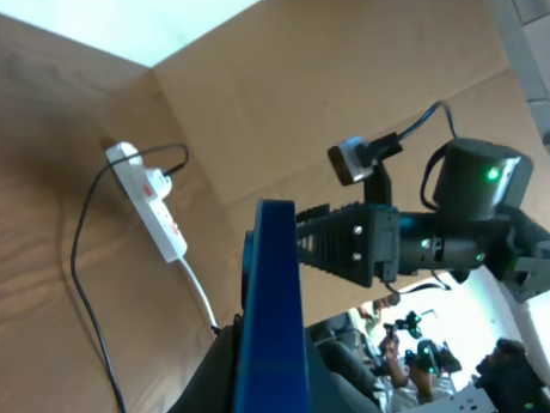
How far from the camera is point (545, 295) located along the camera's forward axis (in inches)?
14.67

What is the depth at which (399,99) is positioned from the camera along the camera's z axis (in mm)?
940

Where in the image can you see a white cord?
[200, 290]

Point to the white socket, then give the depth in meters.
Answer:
(153, 206), 0.620 meters

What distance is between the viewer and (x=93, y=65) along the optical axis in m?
0.707

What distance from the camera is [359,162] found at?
1.173 ft

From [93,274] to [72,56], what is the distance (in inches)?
15.93

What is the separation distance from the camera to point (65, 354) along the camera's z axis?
0.366 m

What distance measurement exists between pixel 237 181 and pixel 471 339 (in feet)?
10.288

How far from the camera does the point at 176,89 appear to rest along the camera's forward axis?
3.295 ft

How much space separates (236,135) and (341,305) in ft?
1.716

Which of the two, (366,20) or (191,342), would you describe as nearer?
(191,342)

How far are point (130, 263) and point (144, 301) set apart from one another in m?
0.055

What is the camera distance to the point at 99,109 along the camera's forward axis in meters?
0.654

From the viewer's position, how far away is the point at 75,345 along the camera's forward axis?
384mm

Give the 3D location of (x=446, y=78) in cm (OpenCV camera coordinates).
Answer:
(40.1, -30.0, 91.6)

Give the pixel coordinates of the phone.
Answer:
(274,309)

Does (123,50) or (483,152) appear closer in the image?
(483,152)

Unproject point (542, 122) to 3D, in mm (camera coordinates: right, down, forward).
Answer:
(2104, -659, 3084)

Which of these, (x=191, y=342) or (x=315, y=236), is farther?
(x=191, y=342)
